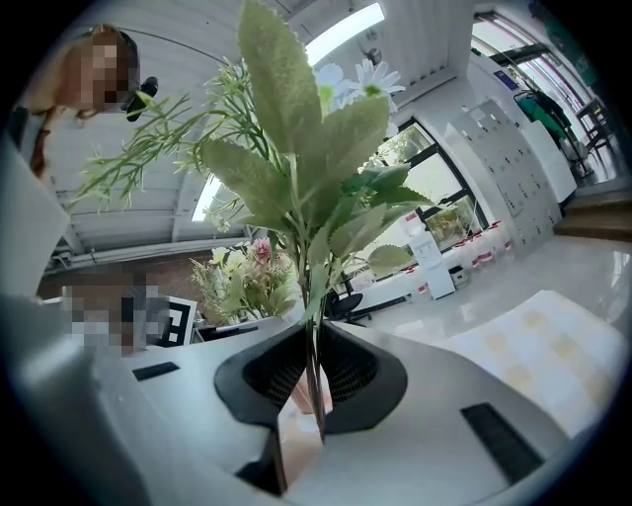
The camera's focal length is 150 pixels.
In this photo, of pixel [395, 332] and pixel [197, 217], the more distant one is pixel [197, 217].
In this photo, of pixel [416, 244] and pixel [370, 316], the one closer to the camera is pixel [416, 244].
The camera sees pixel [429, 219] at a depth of 6.6 ft.
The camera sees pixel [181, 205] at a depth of 5.5 ft.
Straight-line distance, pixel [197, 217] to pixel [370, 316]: 9.9 ft.
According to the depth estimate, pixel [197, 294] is 8.1 ft from the camera.
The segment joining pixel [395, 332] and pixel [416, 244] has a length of 3.5 ft.
